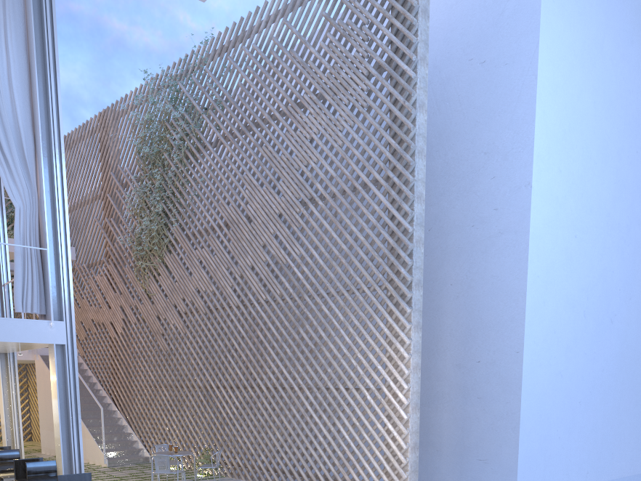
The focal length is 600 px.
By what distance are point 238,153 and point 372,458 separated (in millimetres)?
3179

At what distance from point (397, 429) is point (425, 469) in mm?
1200

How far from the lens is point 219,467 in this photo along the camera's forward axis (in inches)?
228

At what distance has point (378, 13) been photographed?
524 centimetres

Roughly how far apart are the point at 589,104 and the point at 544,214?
3.72 ft

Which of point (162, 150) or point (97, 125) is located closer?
point (162, 150)

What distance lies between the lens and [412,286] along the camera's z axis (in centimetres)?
460

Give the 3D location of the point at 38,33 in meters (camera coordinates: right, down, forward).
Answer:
(-1.94, -1.31, 5.01)

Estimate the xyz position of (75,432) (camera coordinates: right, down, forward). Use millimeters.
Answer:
(-1862, 1376, 4387)

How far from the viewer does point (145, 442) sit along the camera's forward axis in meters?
6.87

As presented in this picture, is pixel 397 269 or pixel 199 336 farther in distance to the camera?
pixel 199 336

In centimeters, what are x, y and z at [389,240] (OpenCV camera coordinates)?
(51, 1, 470)

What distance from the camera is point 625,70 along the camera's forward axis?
6.16 meters

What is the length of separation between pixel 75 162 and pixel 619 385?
7174 mm

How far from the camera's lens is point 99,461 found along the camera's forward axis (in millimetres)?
6482

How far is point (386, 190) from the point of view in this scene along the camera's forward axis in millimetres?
4894

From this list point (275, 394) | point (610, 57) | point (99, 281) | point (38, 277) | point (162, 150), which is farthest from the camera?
point (99, 281)

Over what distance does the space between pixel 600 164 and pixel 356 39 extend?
235 centimetres

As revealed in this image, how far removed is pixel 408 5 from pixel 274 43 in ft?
4.71

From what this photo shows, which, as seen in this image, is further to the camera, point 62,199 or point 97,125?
point 97,125

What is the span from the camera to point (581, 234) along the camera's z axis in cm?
548

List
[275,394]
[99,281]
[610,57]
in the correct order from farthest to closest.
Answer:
1. [99,281]
2. [610,57]
3. [275,394]

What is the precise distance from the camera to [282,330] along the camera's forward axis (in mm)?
5406
